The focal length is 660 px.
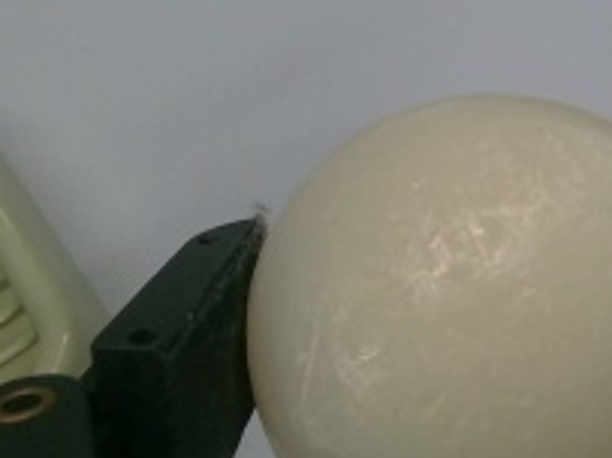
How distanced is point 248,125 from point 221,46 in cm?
3.5

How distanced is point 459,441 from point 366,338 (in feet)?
0.049

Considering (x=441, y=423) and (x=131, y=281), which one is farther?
(x=131, y=281)

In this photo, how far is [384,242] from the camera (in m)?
0.076

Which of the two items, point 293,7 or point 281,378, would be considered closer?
point 281,378

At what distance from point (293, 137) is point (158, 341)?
5.73 inches

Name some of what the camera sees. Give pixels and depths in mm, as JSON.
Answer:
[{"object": "ball", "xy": [498, 341], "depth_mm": 68}]

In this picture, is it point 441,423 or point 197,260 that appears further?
point 197,260

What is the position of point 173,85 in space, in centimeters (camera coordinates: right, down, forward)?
(-4.2, -4.7, 22.5)

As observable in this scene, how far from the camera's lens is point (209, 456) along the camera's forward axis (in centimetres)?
7.8

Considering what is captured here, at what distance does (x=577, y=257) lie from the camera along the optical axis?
0.070 meters

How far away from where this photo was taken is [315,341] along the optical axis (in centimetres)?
7.5

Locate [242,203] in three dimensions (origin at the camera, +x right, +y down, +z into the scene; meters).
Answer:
(-0.018, -0.008, 0.201)

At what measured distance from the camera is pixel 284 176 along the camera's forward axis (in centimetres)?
20.4

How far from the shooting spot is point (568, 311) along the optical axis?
68 mm

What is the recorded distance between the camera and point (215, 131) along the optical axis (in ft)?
0.704

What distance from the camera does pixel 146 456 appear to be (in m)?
0.072
